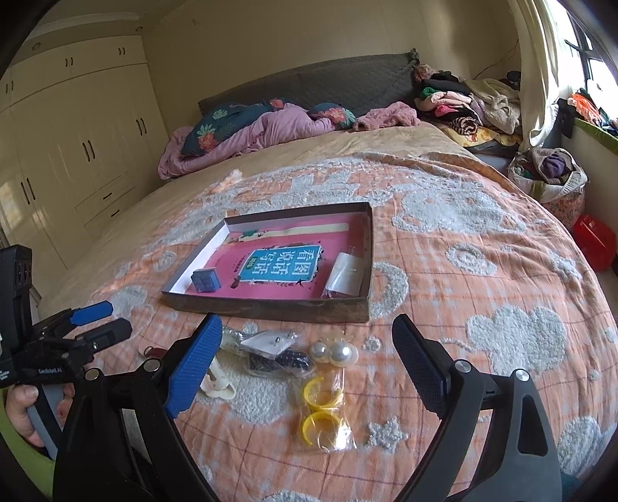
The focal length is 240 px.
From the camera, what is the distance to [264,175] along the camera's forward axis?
2.761 ft

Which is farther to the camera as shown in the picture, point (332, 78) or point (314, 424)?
point (332, 78)

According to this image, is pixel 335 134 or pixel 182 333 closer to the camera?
pixel 182 333

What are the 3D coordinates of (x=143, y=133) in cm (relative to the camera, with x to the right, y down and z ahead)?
(-189.7, -139.5, 200.2)

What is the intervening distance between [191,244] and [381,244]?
15.45 inches

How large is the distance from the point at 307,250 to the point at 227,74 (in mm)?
2522

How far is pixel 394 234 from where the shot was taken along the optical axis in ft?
1.195

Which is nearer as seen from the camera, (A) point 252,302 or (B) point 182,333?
(A) point 252,302

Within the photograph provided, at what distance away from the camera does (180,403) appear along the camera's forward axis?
0.208ft

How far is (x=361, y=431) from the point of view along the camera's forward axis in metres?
0.158

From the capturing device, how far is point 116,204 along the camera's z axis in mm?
1800

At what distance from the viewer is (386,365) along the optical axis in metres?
0.203

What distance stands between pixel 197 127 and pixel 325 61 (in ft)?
4.219

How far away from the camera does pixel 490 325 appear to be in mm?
191

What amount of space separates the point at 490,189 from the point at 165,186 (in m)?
1.766

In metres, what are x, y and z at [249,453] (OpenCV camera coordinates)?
(-0.054, 0.186, 0.157)

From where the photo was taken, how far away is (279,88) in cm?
175.6

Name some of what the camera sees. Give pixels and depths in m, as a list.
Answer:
- shallow box [270, 307]: 0.264 m
- crumpled packets [270, 348]: 0.200 m
- pearl earrings [335, 353]: 0.203 m
